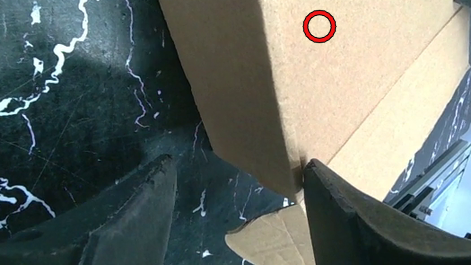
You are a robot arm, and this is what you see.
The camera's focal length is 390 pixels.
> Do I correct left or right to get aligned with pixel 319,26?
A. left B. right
B
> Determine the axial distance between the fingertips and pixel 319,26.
20 millimetres
